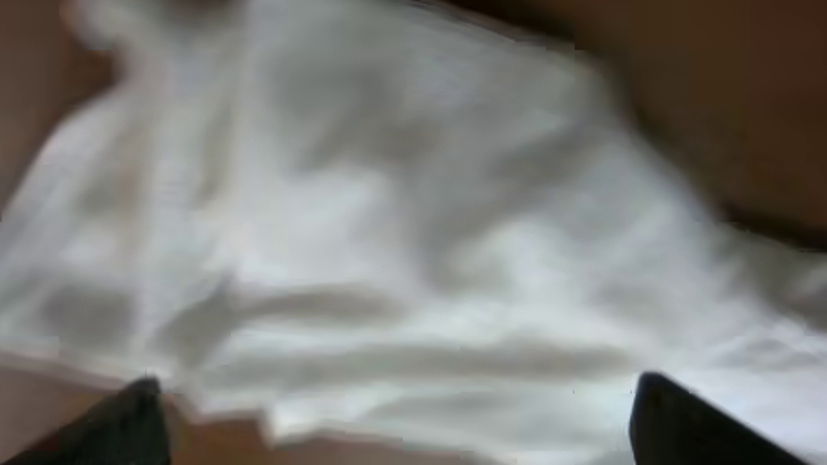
end effector lateral offset to the white cloth at 357,226:
2 centimetres left
gripper advance to level with the white cloth at 357,226:
12 centimetres
